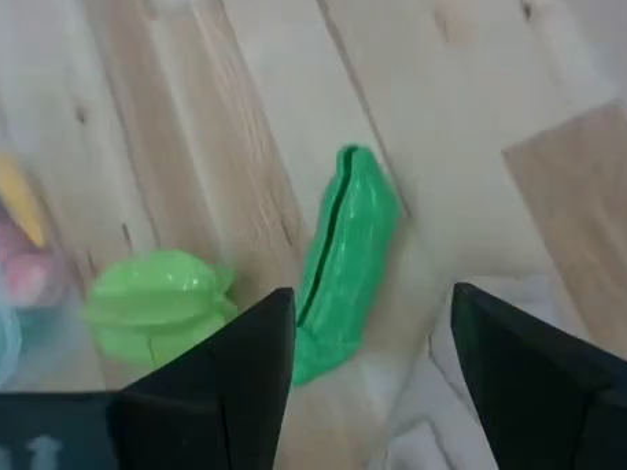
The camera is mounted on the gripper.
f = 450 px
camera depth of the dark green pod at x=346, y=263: 7 in
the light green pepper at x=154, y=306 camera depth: 7 in
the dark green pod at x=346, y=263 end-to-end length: 3 in
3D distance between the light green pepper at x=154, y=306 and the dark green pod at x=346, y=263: 3 in
